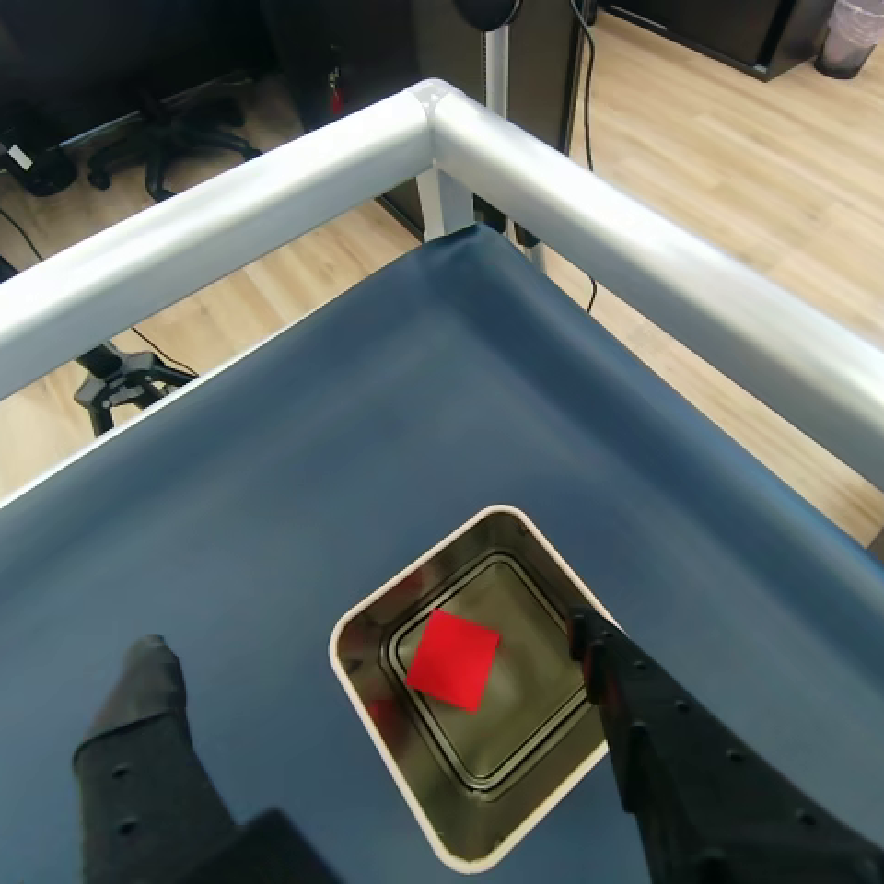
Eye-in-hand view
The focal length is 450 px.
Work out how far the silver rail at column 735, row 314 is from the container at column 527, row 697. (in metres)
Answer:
0.178
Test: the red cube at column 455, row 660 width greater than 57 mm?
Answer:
No.
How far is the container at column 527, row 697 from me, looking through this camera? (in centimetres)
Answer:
19.4
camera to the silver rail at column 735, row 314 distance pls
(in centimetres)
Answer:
17.5
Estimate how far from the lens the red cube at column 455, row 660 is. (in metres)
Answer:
0.190
